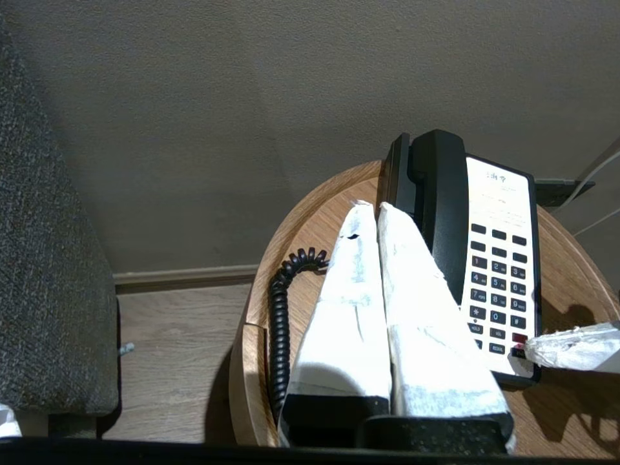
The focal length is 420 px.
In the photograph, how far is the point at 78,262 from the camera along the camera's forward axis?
0.488m

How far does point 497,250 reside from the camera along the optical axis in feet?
1.225

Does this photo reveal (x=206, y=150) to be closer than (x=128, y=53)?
No

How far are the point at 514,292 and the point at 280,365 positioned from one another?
0.702 feet

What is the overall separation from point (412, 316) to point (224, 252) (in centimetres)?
73.6

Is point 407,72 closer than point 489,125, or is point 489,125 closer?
point 407,72

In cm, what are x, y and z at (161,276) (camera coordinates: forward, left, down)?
(82.4, 28.2, 8.4)

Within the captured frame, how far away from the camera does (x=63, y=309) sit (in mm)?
414

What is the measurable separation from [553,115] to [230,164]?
0.452 meters

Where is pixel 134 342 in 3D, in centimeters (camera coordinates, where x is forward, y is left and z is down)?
(82.7, 33.5, 21.1)

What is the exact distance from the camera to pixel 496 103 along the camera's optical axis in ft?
1.736

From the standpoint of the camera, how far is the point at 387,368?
0.077 m

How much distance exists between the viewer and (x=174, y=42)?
0.378 metres

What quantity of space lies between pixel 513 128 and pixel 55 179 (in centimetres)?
56.8

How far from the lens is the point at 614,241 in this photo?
3.258 feet

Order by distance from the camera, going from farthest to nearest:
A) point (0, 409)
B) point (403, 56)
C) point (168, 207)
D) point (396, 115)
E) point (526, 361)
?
point (168, 207) > point (396, 115) > point (403, 56) > point (526, 361) > point (0, 409)

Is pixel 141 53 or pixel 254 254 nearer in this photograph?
pixel 141 53

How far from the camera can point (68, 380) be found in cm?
41.6

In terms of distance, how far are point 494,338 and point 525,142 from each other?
39.8 centimetres

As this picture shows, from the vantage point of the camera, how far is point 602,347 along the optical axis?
0.289 meters

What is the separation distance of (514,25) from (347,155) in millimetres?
248

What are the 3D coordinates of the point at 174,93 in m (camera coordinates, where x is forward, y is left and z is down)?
(0.431, 0.134, -0.138)

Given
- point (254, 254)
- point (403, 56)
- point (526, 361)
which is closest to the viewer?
point (526, 361)
